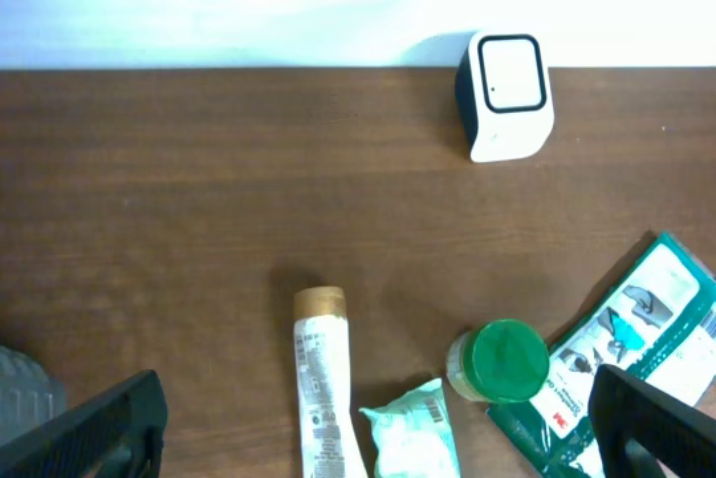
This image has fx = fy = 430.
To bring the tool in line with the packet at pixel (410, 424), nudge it right.
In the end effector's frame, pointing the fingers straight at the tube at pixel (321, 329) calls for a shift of 5.2cm left and 16.2cm down.
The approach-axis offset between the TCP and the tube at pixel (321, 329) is 23.1cm.
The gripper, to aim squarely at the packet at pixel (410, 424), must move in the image down.
